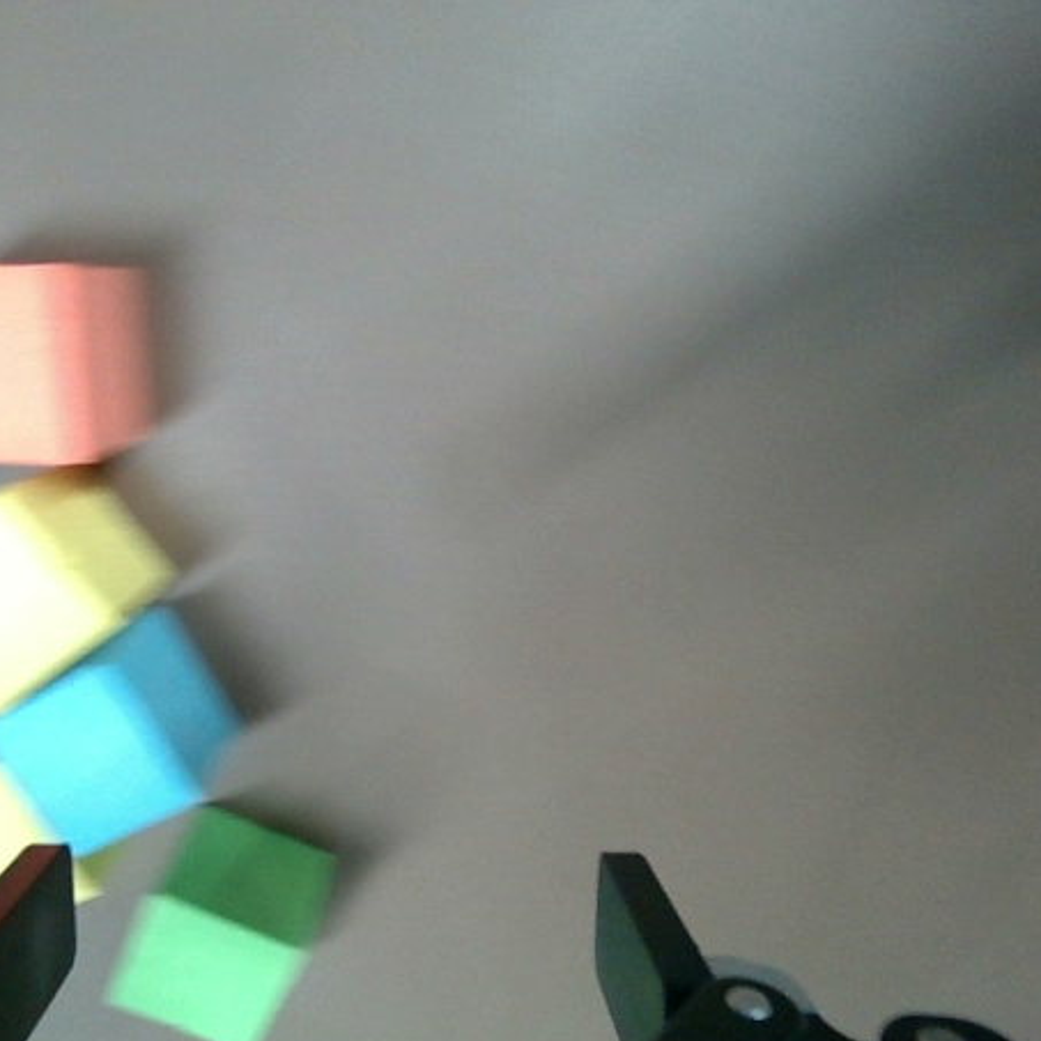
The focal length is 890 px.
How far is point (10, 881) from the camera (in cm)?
13.4
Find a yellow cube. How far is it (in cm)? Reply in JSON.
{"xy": [42, 568], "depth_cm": 29.8}
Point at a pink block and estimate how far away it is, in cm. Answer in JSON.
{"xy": [1, 361], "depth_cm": 27.8}
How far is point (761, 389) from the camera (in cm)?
31.7
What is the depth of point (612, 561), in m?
0.340
